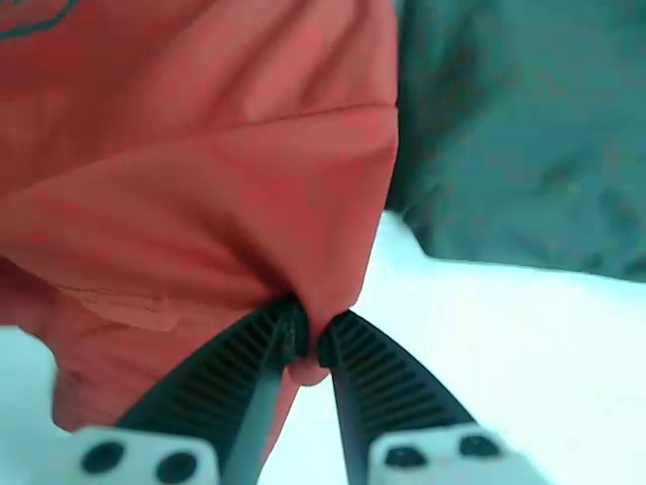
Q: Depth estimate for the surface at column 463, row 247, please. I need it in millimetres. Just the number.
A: 196
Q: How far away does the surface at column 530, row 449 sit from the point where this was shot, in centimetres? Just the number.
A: 24.1
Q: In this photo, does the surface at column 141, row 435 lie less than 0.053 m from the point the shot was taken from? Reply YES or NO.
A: NO
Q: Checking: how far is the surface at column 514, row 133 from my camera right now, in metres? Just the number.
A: 0.187
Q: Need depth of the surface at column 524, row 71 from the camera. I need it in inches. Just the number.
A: 7.3
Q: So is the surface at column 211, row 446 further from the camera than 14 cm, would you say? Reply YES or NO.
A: NO
